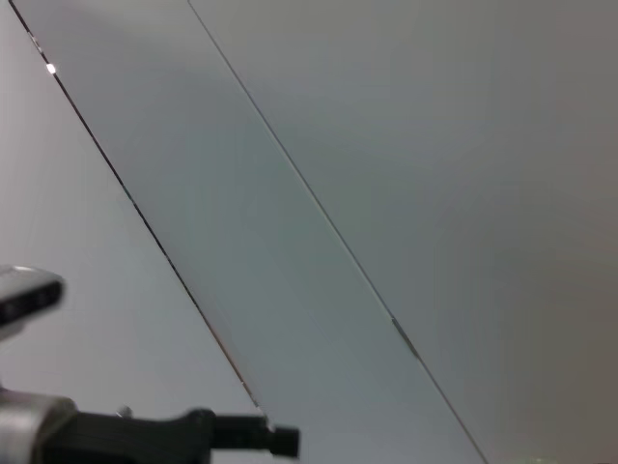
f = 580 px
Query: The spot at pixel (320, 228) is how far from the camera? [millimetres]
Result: 650 millimetres
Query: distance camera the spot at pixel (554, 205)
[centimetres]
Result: 44.7 centimetres
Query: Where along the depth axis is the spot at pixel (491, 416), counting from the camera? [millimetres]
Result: 574 millimetres
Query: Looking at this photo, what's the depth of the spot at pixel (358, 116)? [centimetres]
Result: 54.9 centimetres
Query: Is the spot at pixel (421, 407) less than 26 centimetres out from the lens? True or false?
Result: False
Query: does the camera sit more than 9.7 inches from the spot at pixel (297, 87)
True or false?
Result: True
